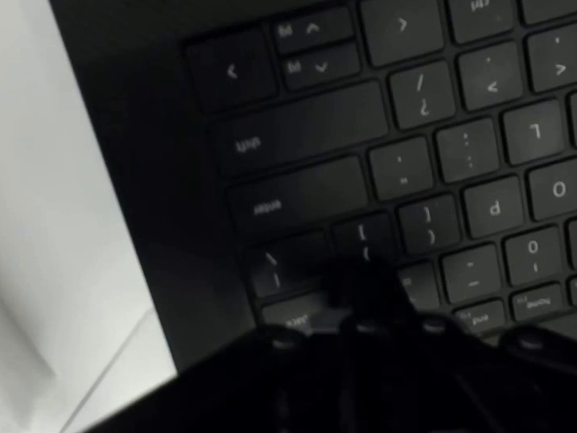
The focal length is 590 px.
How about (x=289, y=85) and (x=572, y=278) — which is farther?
(x=572, y=278)

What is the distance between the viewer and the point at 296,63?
15.4cm

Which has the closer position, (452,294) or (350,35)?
(350,35)

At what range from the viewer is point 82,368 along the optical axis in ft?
0.569

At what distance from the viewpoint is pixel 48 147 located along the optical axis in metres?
0.155

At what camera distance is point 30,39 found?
5.82 inches

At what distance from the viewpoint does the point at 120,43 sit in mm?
147

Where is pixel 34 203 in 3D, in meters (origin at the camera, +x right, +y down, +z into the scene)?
(-0.070, -0.004, 0.159)

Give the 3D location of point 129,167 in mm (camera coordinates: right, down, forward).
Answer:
(-42, -13, 154)

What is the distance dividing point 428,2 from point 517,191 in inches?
2.28

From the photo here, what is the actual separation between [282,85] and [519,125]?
0.217 ft

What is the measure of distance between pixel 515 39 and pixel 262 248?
8.7 cm

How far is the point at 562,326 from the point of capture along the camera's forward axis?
0.184 metres

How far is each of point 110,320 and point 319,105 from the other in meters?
0.086

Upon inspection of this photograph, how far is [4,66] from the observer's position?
5.85 inches

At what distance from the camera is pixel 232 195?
160 mm
